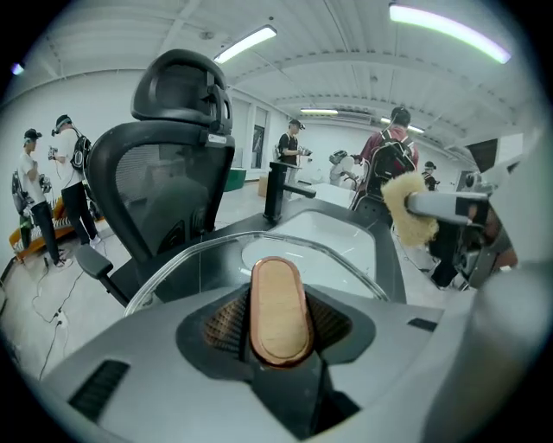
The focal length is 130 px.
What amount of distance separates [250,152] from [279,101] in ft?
6.411

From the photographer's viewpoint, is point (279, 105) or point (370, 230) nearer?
point (370, 230)

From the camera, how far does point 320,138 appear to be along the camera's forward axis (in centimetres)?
385.6

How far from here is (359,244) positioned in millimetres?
382

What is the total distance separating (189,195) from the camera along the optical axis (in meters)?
0.365

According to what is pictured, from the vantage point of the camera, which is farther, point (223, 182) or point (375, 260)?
point (223, 182)

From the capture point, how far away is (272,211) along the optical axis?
1.374 ft

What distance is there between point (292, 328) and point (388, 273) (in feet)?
1.092

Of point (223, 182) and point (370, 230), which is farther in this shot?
point (223, 182)

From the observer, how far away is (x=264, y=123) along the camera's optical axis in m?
4.036

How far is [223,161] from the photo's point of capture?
1.606ft

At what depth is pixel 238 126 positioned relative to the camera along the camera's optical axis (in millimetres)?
3356

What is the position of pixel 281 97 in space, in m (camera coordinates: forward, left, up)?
(3.137, -0.127, 3.713)

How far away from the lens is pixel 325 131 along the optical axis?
3.699 m

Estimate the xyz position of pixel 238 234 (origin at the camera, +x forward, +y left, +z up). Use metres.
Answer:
(0.327, 0.101, -0.041)

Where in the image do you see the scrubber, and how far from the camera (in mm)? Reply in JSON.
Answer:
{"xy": [397, 196], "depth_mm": 127}

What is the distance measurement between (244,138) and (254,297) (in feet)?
15.123

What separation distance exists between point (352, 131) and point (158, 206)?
480.5cm
